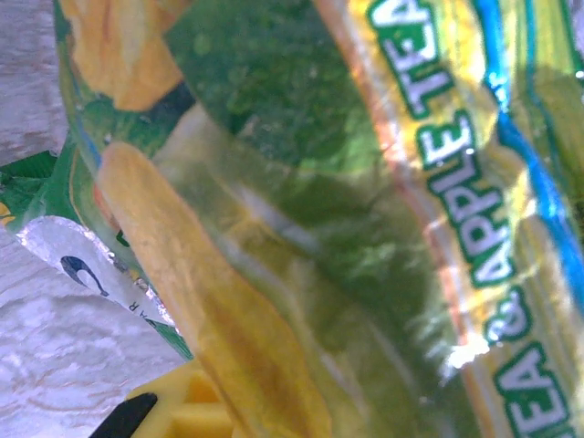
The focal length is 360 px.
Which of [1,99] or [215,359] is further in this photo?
[1,99]

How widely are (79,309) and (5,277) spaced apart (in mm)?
45

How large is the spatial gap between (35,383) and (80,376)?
31 millimetres

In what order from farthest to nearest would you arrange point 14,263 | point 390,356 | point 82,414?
point 82,414 > point 14,263 > point 390,356

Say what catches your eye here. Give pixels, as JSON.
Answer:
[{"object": "green-yellow packet", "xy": [301, 228]}]

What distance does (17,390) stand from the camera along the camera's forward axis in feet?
0.698

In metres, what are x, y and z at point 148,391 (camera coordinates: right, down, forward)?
(-0.027, 0.032, 0.065)

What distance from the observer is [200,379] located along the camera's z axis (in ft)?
0.223

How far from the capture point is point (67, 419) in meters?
0.215

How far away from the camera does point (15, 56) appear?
6.55 inches

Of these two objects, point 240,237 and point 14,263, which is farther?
point 14,263

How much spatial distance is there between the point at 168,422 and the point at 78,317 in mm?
176

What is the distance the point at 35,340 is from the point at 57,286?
40mm

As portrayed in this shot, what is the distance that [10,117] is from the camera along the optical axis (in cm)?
17.4

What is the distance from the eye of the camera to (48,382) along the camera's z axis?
210 mm

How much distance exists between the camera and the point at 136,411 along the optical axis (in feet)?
0.190

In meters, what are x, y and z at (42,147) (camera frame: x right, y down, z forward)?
(-0.125, -0.036, 0.176)

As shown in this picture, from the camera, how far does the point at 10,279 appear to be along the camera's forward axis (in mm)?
195
